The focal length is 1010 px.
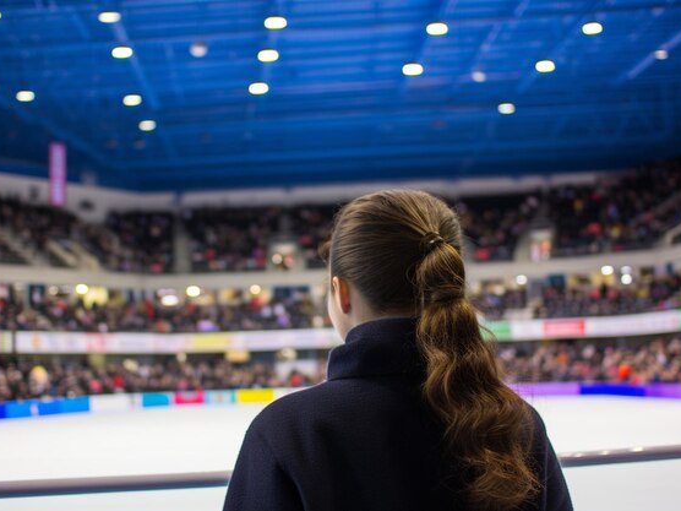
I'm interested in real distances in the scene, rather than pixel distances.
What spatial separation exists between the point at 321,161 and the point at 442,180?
701 centimetres

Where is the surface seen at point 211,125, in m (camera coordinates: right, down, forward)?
(-4.45, -4.47, 34.75)

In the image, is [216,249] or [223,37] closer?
[223,37]

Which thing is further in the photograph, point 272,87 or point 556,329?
point 556,329

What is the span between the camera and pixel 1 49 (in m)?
25.6

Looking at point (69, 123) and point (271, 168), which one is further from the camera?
point (271, 168)

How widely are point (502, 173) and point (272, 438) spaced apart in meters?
46.4

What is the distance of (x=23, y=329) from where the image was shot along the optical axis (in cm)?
3458

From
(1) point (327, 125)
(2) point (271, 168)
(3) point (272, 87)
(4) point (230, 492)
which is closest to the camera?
(4) point (230, 492)

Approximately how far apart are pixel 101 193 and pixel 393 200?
4484 cm

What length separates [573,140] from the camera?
131 ft

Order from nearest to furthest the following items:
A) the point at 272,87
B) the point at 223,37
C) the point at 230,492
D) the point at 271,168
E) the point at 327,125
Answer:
the point at 230,492 < the point at 223,37 < the point at 272,87 < the point at 327,125 < the point at 271,168

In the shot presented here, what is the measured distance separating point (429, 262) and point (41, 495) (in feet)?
4.15

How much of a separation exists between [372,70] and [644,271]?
61.1ft

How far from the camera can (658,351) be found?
35.6 m

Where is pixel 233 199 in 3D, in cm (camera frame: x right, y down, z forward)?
(-513, -269, 4831)

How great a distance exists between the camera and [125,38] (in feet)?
81.0

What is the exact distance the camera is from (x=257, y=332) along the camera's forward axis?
141ft

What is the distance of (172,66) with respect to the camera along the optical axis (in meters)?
27.7

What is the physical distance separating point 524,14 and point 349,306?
2270 centimetres

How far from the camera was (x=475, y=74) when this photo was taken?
96.0ft

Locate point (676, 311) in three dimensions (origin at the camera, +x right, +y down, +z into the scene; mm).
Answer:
(11839, 1984, 35681)

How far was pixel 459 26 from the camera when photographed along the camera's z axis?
79.9 ft
